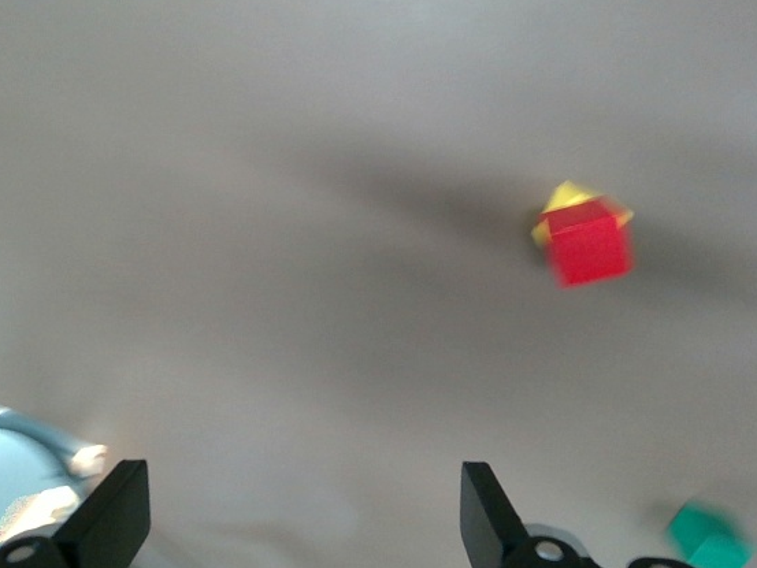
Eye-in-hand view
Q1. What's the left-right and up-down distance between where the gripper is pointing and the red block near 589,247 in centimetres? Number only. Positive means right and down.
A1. [+19.5, -6.1]

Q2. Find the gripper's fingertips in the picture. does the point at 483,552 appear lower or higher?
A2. lower

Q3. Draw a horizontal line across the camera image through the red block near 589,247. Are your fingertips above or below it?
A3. below

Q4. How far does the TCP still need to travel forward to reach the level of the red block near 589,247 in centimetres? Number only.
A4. 23.4

